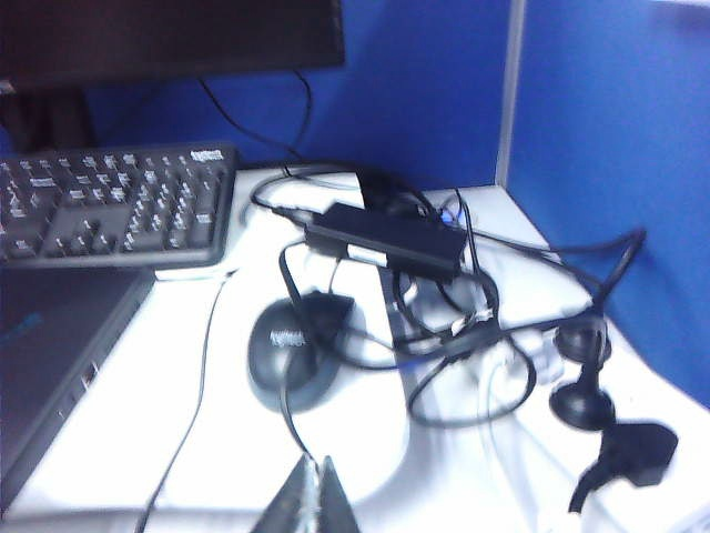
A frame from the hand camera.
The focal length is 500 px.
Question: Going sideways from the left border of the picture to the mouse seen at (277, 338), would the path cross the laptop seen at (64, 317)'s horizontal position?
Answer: yes

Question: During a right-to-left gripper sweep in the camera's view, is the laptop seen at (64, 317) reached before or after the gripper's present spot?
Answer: after

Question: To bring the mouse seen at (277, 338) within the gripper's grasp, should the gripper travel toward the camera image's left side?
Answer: yes

